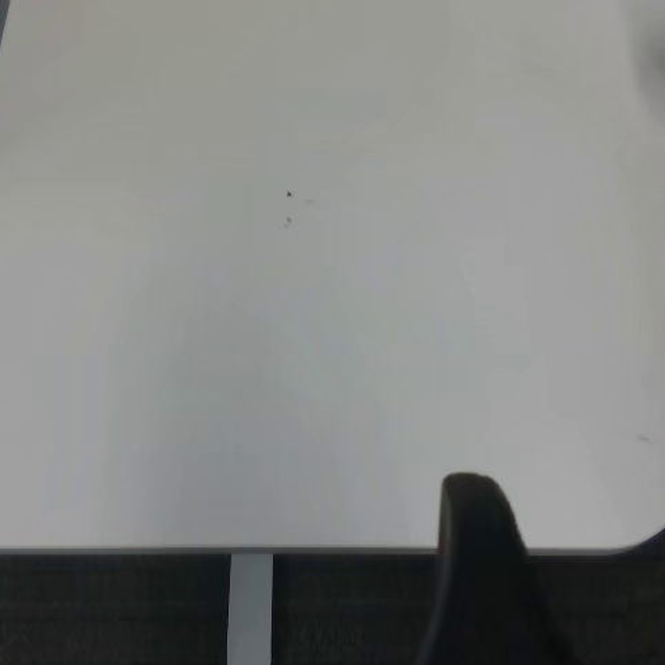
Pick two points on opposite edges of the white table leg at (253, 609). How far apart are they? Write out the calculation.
Real size ≈ 6.2 cm
Opposite edges: (229, 609), (271, 610)
Size in the image = √((271 − 229)² + (610 − 609)²) = 42 px
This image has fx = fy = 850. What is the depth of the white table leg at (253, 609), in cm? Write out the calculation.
Distance = focal length × real size / size in the image = 850 × 6.2 / 42 = 125.5 cm
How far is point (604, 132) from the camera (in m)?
0.591
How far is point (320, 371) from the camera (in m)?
0.525
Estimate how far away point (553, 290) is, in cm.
54.1
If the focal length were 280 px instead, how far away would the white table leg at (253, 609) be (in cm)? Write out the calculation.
Distance = focal length × real size / size in the image = 280 × 6.2 / 42 = 41.3 cm
